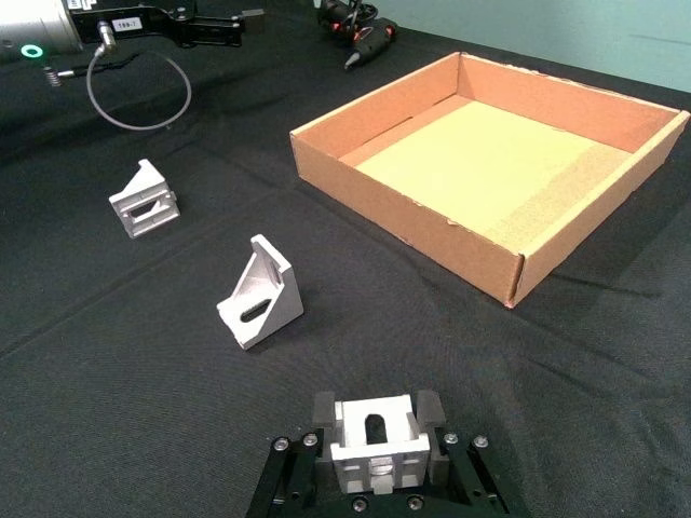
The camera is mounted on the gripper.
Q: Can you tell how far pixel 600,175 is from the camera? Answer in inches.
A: Approximately 12.4in.
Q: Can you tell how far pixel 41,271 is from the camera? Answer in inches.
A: Approximately 11.7in.
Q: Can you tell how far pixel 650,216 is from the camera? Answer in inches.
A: Approximately 11.0in.
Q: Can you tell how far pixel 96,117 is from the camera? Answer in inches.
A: Approximately 18.6in.
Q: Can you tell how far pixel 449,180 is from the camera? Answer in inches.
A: Approximately 12.9in.
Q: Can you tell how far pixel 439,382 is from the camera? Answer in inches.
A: Approximately 8.3in.
